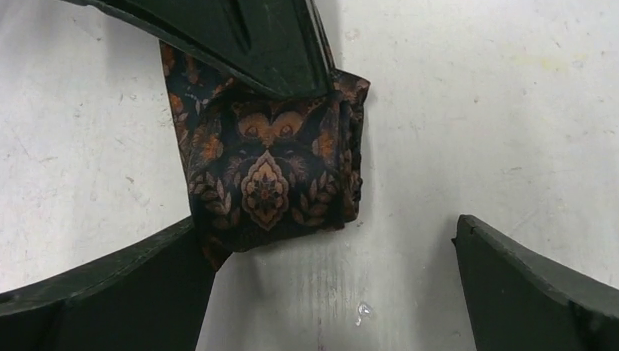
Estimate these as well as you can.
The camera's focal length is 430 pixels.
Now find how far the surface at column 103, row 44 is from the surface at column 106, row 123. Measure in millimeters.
~39 millimeters
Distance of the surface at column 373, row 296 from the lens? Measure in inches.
~5.8 inches
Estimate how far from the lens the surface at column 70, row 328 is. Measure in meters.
~0.076 meters
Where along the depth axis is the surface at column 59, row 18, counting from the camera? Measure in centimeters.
~21.0 centimeters
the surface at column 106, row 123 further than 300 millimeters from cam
no
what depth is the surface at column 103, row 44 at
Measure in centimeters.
~20.1 centimeters
